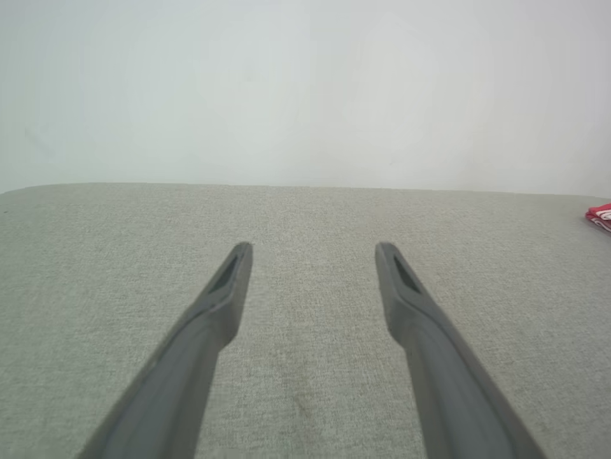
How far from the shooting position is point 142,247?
0.871ft

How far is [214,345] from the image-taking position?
0.257ft

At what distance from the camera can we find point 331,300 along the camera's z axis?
0.23 meters

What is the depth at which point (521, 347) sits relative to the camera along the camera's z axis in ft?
0.69

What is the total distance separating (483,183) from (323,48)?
42.5 centimetres

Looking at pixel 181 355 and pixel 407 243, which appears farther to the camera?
pixel 407 243

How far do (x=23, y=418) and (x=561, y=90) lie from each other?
2.716 feet

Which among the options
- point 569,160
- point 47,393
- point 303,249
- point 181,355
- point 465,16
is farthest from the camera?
point 569,160

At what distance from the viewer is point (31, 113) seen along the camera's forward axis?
1.384 ft

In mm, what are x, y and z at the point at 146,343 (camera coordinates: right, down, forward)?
(-97, 69, 188)

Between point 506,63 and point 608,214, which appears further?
point 506,63

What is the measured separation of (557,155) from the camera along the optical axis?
0.63 metres

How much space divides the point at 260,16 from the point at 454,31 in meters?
0.30

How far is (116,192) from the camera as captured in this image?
0.36 metres

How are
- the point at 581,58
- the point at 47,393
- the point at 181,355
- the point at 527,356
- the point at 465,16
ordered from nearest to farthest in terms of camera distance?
the point at 181,355 → the point at 47,393 → the point at 527,356 → the point at 465,16 → the point at 581,58

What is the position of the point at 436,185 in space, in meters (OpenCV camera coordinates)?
(0.259, -0.088, 0.614)

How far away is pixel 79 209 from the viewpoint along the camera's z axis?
0.32 m

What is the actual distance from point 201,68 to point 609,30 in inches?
28.25

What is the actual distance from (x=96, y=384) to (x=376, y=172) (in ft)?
1.67

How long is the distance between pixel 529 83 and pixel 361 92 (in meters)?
0.32

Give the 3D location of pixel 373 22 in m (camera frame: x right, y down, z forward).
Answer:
(0.099, -0.304, 0.441)

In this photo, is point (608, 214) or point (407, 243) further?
point (608, 214)

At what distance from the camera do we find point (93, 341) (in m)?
0.19
